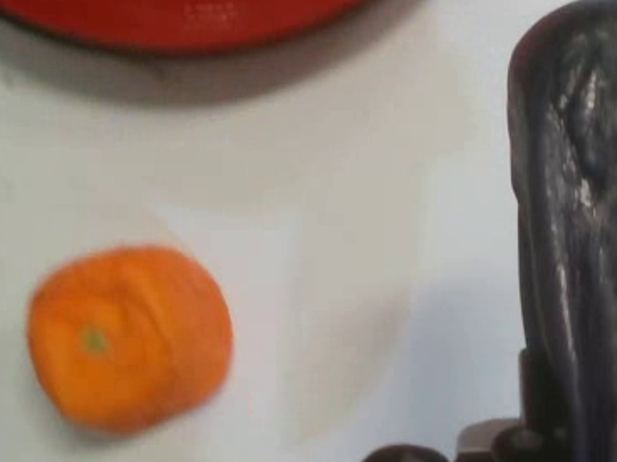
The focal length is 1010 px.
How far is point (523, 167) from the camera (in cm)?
17.2
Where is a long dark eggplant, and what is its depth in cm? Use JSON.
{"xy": [614, 167], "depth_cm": 16.7}
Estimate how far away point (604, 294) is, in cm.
16.2
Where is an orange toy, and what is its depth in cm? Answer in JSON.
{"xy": [128, 326], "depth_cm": 30.8}
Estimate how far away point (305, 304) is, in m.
0.36
